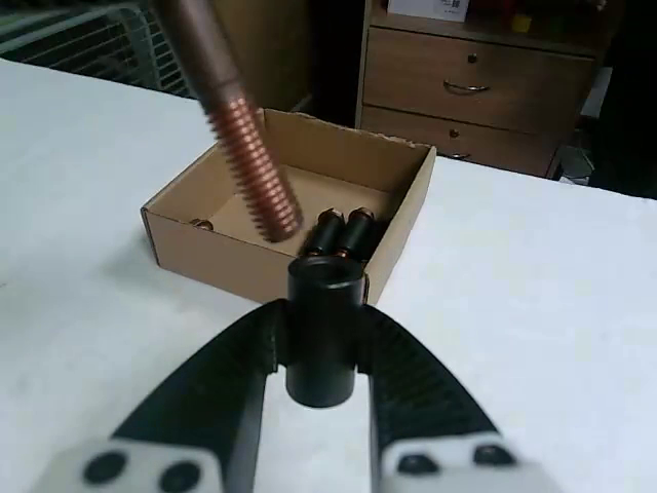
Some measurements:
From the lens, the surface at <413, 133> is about 131 centimetres away.
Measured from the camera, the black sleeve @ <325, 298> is 12 centimetres away.
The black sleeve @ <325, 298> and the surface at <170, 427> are 5 centimetres apart.
